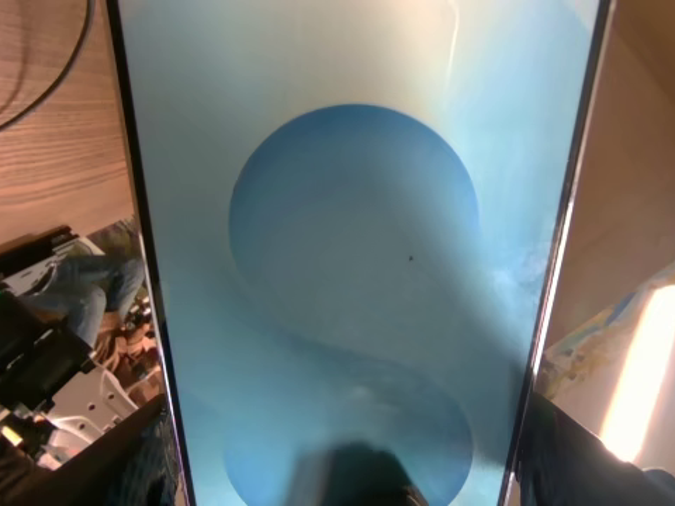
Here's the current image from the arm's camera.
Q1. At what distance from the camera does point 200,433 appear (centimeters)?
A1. 8.8

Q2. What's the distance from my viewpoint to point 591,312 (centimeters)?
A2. 94.1

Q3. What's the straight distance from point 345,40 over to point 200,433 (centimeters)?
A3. 7.5

